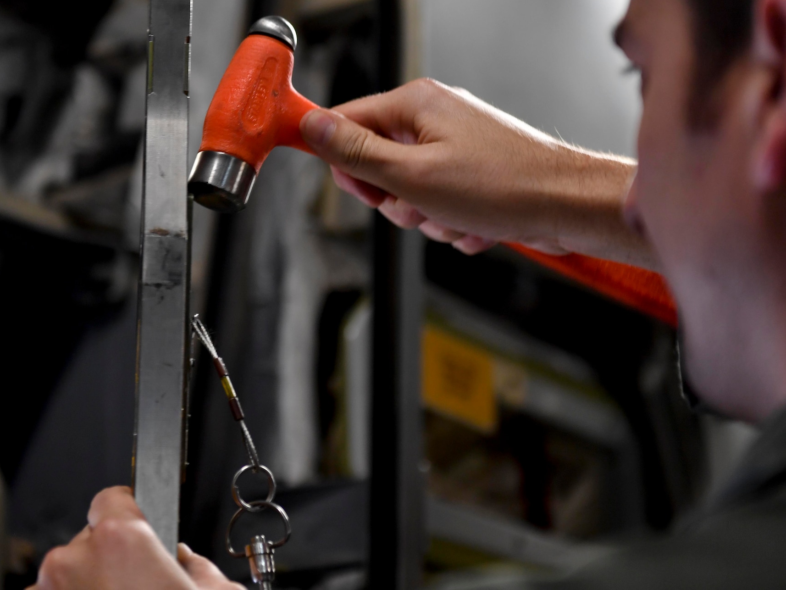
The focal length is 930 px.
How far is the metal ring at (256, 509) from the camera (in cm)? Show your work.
Opposite edges: (226, 535), (289, 520)
Actual size ≈ 4.7 cm
Apparent size = sqrt((289 - 226)^2 + (535 - 520)^2) = 65 px
Depth = focal length * actual size / apparent size = 930 * 4.7 / 65 = 67.2 cm
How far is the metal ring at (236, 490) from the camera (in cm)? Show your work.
Opposite edges: (251, 464), (251, 511)
Actual size ≈ 3.3 cm
Apparent size = 511 - 464 = 47 px
Depth = focal length * actual size / apparent size = 930 * 3.3 / 47 = 65.3 cm
